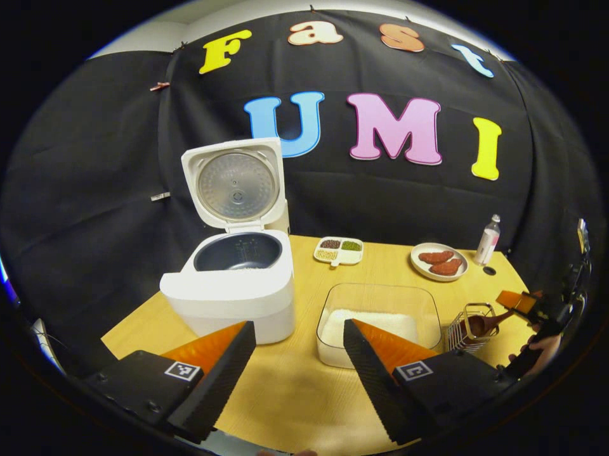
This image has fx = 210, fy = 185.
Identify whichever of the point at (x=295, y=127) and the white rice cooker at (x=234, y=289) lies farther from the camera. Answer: point at (x=295, y=127)
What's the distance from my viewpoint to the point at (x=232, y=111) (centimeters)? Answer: 70.4
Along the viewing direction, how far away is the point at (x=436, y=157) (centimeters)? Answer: 58.6
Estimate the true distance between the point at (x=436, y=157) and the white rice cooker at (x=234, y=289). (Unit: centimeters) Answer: 77.3
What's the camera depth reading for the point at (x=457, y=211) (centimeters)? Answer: 63.6
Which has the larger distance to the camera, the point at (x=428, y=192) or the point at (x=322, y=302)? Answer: point at (x=428, y=192)
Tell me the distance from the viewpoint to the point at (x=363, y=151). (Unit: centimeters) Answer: 66.5
